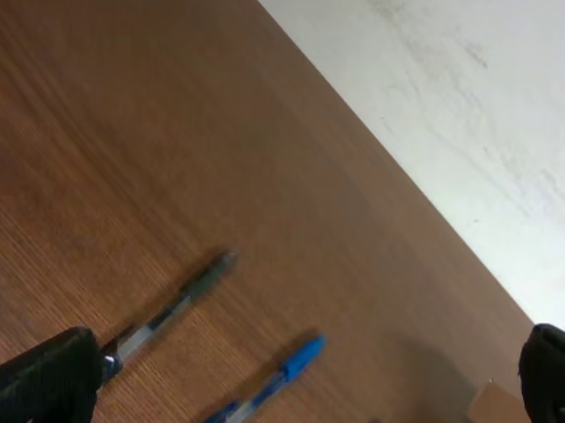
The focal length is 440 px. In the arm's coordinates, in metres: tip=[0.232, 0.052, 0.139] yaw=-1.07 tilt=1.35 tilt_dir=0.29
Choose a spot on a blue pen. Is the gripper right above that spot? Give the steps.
Blue pen: at (268, 385)
Where the gripper would land: below the picture
Offset right in the picture ~ 0.101 m
Offset up in the picture ~ 0.069 m
Picture right, in the arm's axes = (cos(yaw), sin(yaw)) = (cos(-1.07), sin(-1.07)) = (0.480, -0.877)
Picture up, in the arm's axes = (-sin(yaw), cos(yaw)) = (0.877, 0.480)
Move = offset right * picture right + offset up * picture up = 0.101 * (0.480, -0.877) + 0.069 * (0.877, 0.480) = (0.109, -0.055) m
Target = tip + move = (0.232, 0.052) + (0.109, -0.055) = (0.341, -0.003) m
Distance to move = sqrt(0.109**2 + (-0.055)**2) = 0.122 m
Lined up (within 0.02 m)? 0.122 >= 0.02, so no
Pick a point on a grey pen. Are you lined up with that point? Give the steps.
Grey pen: at (173, 307)
Where the gripper would land: below the picture
Offset right in the picture ~ 0.029 m
Offset up in the picture ~ 0.094 m
Picture right, in the arm's axes = (cos(yaw), sin(yaw)) = (cos(-1.07), sin(-1.07)) = (0.480, -0.877)
Picture up, in the arm's axes = (-sin(yaw), cos(yaw)) = (0.877, 0.480)
Move = offset right * picture right + offset up * picture up = 0.029 * (0.480, -0.877) + 0.094 * (0.877, 0.480) = (0.096, 0.020) m
Target = tip + move = (0.232, 0.052) + (0.096, 0.020) = (0.328, 0.072) m
Distance to move = sqrt(0.096**2 + 0.020**2) = 0.098 m
Lined up (within 0.02 m)? 0.098 >= 0.02, so no
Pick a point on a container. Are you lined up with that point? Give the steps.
Container: at (498, 407)
Where the gripper would land: below the picture
Offset right in the picture ~ 0.308 m
Offset up in the picture ~ 0.096 m
Picture right, in the arm's axes = (cos(yaw), sin(yaw)) = (cos(-1.07), sin(-1.07)) = (0.480, -0.877)
Picture up, in the arm's axes = (-sin(yaw), cos(yaw)) = (0.877, 0.480)
Move = offset right * picture right + offset up * picture up = 0.308 * (0.480, -0.877) + 0.096 * (0.877, 0.480) = (0.232, -0.224) m
Target = tip + move = (0.232, 0.052) + (0.232, -0.224) = (0.464, -0.172) m
Distance to move = sqrt(0.232**2 + (-0.224)**2) = 0.322 m
Lined up (within 0.02 m)? 0.322 >= 0.02, so no
